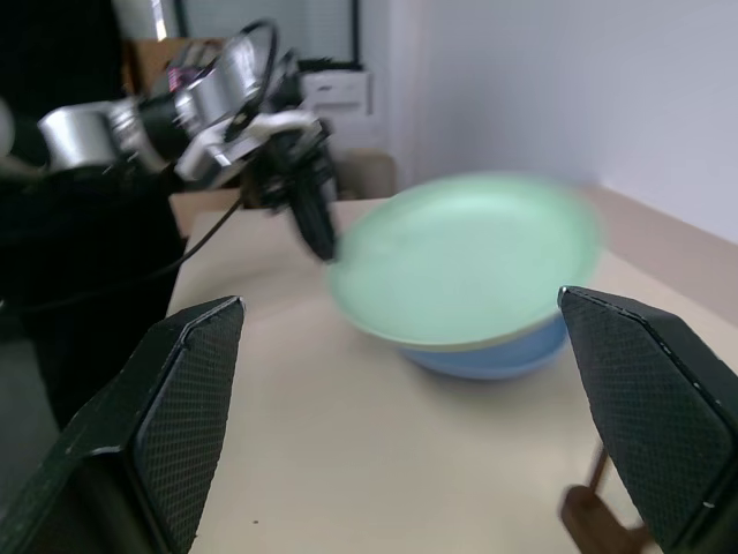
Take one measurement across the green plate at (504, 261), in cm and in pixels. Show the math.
Actual span ~ 19.4 cm
Opposite edges: (338, 261), (595, 261)
Span in pixels = 595 - 338 = 257 px
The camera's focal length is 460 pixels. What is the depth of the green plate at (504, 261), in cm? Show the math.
Distance = focal length * actual span / span in pixels = 460 * 19.4 / 257 = 34.7 cm
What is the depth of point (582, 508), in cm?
26.9
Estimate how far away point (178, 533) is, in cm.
6.6
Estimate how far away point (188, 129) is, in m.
0.376
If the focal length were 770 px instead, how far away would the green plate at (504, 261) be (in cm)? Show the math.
Distance = focal length * actual span / span in pixels = 770 * 19.4 / 257 = 58.1 cm
